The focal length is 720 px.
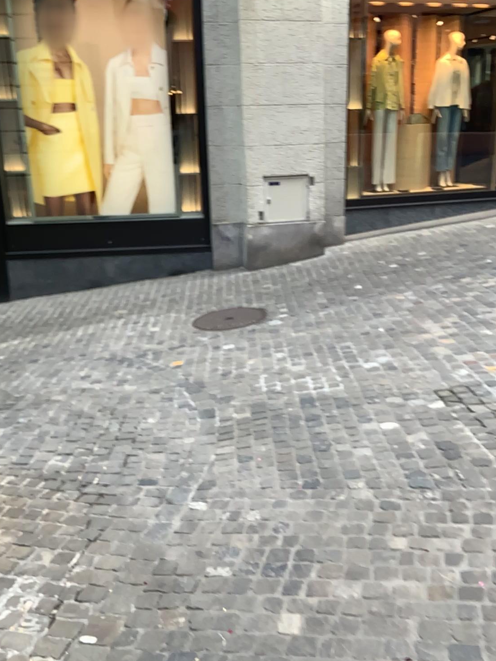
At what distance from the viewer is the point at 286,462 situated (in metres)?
3.69

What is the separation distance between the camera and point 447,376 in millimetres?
4563

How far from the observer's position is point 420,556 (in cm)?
270

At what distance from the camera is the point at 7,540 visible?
9.92 ft

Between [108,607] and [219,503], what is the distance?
862 mm

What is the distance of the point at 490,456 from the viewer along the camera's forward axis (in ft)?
11.3

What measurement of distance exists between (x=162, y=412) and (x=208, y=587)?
202 cm

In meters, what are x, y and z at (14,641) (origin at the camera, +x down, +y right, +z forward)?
(1.03, -0.78, 2.39)

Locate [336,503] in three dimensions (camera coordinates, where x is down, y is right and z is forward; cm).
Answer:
(78, 40, 319)

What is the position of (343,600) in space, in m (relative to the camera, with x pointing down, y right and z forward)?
(0.94, 0.33, 2.48)

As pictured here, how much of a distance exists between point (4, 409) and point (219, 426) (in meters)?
1.51

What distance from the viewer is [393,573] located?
261 centimetres

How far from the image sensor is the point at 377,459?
3.58 metres

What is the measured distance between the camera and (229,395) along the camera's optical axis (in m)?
4.76

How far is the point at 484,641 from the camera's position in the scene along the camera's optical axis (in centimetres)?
220
